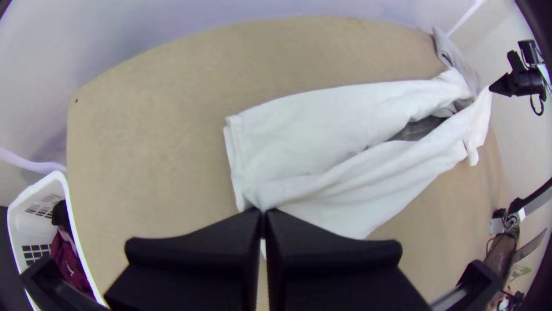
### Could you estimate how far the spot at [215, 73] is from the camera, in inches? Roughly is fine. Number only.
10

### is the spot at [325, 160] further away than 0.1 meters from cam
yes

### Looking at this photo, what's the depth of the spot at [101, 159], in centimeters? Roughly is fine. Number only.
21

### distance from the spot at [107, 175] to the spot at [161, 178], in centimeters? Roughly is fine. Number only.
9

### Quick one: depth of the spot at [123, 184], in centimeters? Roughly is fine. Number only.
21

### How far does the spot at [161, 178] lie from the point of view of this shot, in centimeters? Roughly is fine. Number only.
22

